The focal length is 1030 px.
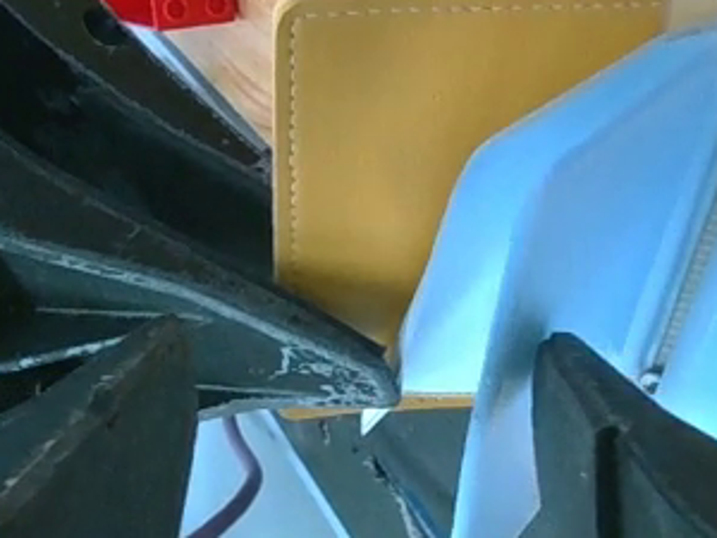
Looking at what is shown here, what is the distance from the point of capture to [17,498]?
0.085 metres

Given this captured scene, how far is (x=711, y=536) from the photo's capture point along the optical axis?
7.0 cm

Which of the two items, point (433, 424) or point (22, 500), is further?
point (433, 424)

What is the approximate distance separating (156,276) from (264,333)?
2.0cm

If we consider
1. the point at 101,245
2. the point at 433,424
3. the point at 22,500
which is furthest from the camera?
the point at 433,424

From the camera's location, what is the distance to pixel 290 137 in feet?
0.502

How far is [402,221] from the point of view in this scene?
0.160 metres

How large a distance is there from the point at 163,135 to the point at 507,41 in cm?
7.1

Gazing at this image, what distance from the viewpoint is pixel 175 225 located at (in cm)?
19.6

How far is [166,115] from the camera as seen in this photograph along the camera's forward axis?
187 mm

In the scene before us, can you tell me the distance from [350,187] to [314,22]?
26 mm

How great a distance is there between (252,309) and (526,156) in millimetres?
57

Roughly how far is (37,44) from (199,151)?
0.034 meters

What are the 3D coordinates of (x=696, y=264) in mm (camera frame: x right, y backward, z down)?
(52, -157, -1)

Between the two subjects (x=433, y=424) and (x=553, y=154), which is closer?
(x=553, y=154)

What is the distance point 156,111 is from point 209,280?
37mm

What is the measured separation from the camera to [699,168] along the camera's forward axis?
147 mm

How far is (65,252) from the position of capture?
6.54 inches

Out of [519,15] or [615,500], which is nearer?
[615,500]

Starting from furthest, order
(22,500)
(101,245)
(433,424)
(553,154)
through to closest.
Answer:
(433,424) → (101,245) → (553,154) → (22,500)

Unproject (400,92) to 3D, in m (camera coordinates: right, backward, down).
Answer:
(0.006, -0.148, -0.026)

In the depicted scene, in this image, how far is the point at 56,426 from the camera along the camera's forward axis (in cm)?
10.2

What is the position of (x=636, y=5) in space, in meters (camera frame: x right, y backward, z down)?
(0.040, -0.142, -0.037)
